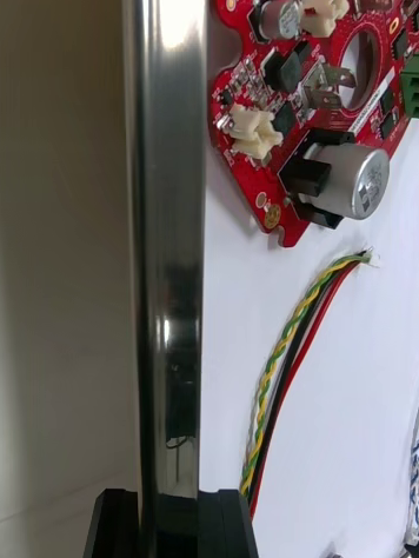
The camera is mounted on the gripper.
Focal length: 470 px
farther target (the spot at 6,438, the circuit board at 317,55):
circuit board at 317,55
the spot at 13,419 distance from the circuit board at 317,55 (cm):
13.7
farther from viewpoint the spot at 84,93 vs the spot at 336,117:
spot at 336,117
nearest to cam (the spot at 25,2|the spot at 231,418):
spot at 25,2
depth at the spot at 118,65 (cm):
10.6
